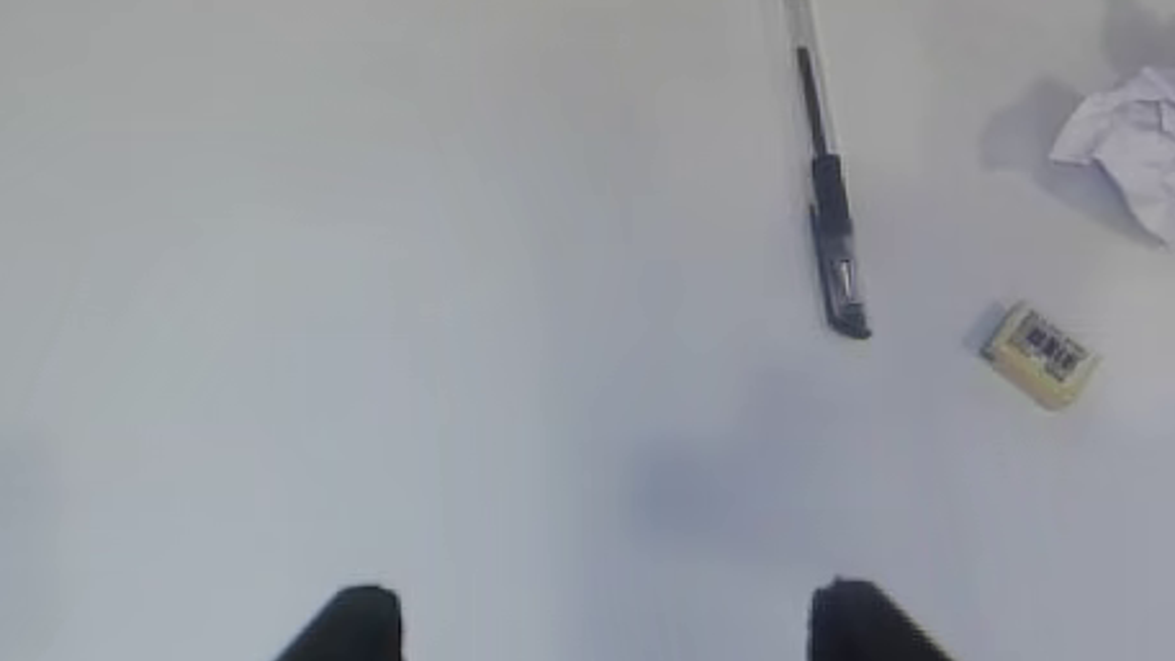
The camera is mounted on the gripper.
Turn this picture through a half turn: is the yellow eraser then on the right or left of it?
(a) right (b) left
b
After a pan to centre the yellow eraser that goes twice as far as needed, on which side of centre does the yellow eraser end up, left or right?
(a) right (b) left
b
